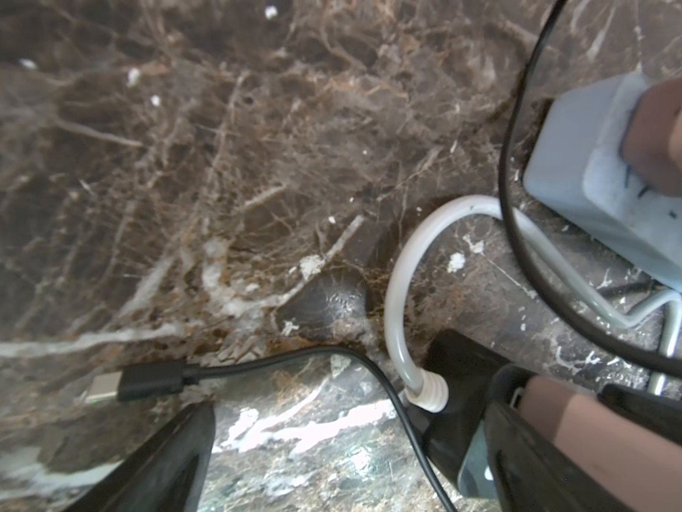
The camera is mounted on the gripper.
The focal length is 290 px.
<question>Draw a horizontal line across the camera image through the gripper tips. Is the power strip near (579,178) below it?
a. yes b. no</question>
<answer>b</answer>
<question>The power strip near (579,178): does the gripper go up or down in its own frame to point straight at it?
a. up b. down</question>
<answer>a</answer>
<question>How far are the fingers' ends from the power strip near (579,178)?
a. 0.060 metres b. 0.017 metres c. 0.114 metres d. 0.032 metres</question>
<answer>c</answer>
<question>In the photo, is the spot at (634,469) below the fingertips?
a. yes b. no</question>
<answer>a</answer>
